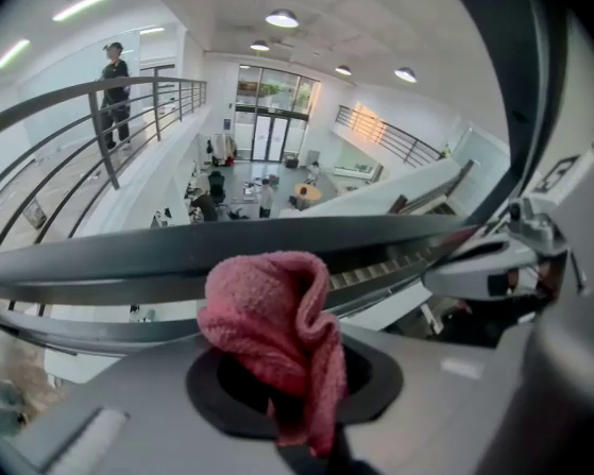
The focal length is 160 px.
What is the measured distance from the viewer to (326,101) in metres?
5.73

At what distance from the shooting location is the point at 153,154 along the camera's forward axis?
1272mm

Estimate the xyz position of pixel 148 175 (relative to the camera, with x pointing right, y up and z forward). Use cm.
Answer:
(-133.8, 57.0, 106.0)

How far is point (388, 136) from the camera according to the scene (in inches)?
179.32

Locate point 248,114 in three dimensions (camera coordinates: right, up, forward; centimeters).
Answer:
(-192.8, 505.6, 540.9)

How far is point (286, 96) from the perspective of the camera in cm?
539.7

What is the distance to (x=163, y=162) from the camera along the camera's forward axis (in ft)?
3.98

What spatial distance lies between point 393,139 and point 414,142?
0.79 metres

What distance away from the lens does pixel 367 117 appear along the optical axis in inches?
204.34

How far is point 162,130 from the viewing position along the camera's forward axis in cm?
152.9

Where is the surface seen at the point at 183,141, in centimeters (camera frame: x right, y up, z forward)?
(-157.8, 136.2, 174.4)

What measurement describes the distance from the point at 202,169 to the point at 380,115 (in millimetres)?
6377

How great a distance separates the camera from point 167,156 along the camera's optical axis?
1282mm

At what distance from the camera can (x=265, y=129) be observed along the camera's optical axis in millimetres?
5924
